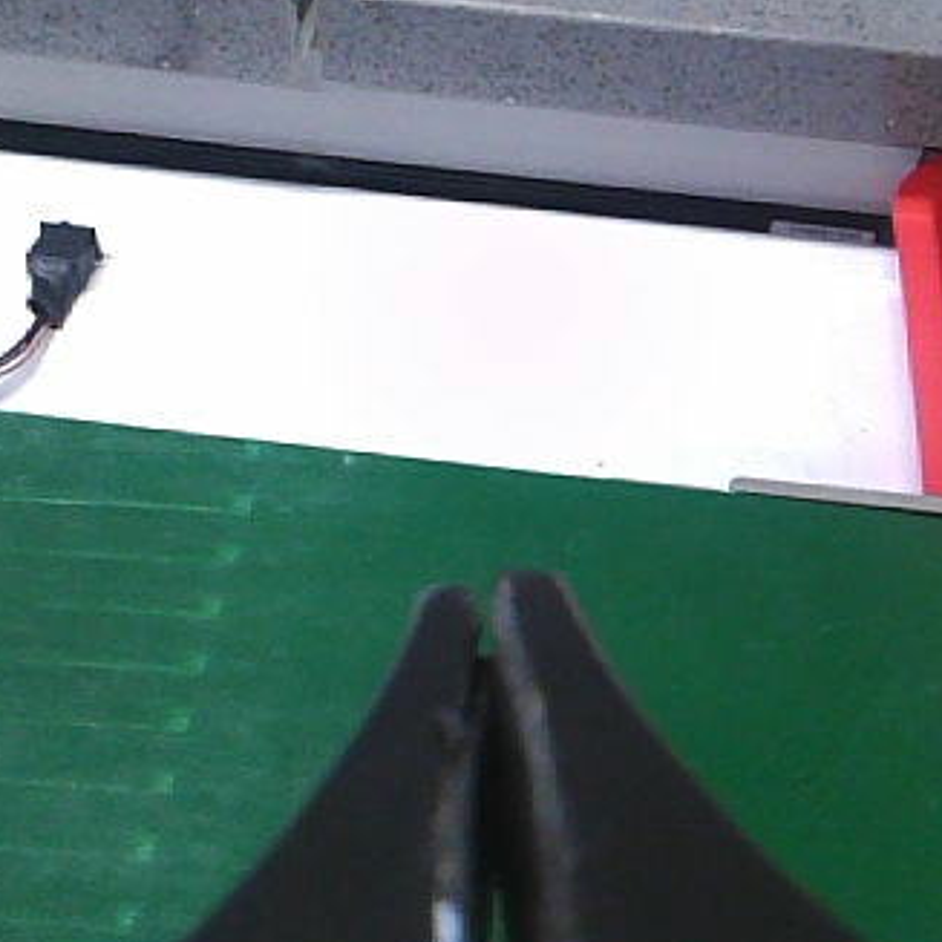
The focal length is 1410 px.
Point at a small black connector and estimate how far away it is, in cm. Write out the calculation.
Location: (61, 260)
Edge pixels: (35, 314), (80, 224)
Apparent size = sqrt((80 - 35)^2 + (314 - 224)^2) = 101 px
Physical size ≈ 3.7 cm
Distance from the camera = focal length * physical size / apparent size = 1410 * 3.7 / 101 = 51.7 cm
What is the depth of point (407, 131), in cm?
52.4
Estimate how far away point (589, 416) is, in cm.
46.5
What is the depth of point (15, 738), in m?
0.313
